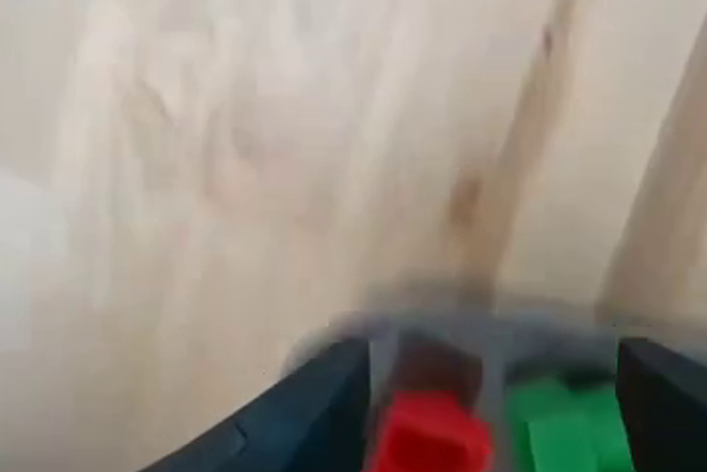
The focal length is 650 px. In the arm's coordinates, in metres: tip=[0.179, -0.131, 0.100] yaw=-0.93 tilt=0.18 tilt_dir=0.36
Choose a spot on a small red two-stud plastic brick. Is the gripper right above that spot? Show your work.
Small red two-stud plastic brick: pixel (431, 461)
Going straight down, the gripper lands at: (445, 261)
Error right in the picture ≈ -0.007 m
Error up in the picture ≈ -0.055 m
Picture right, in the arm's axes = (cos(yaw), sin(yaw)) = (cos(-0.93), sin(-0.93)) = (0.598, -0.802)
Picture up, in the arm's axes = (-sin(yaw), cos(yaw)) = (0.802, 0.598)
Move = error right · picture right + error up · picture up = -0.007 · (0.598, -0.802) + (-0.055) · (0.802, 0.598) = (-0.048, -0.027) m
Target = tip + move = (0.179, -0.131) + (-0.048, -0.027) = (0.131, -0.158) m
Length of the move = √((-0.048)² + (-0.027)²) = 0.055 m
Lined up (within 0.02 m)? 0.055 ≥ 0.02, so no
